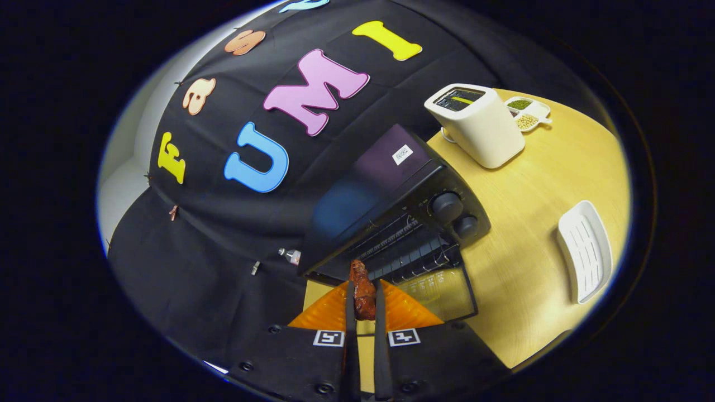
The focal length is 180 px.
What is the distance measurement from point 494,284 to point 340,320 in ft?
0.848

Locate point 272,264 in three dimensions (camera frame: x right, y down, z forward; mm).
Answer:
(-477, 339, 832)

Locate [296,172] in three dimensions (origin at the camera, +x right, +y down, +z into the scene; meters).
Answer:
(-0.287, -0.178, 0.734)

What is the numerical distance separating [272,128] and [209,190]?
0.556 meters

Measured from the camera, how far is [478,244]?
0.270 meters

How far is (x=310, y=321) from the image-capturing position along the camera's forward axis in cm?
7.9

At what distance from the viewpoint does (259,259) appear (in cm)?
82.3

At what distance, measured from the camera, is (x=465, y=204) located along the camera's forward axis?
0.202 m

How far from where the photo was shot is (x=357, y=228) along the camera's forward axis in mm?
231

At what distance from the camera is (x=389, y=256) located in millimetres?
372

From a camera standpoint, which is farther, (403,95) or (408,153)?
(403,95)

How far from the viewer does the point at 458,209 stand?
0.608 ft

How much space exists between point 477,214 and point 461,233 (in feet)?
0.123

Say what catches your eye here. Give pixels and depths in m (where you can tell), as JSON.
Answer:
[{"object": "white ribbed tray", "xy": [585, 251]}, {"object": "black toaster oven", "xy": [391, 183], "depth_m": 0.222}, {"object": "white slot toaster", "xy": [481, 122], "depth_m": 0.227}, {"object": "wooden table", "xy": [530, 235]}, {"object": "wire rack", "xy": [408, 251]}]

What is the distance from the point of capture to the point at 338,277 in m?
0.356

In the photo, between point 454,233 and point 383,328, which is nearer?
point 383,328

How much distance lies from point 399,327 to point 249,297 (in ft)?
3.187

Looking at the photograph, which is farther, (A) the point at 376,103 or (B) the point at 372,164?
(A) the point at 376,103
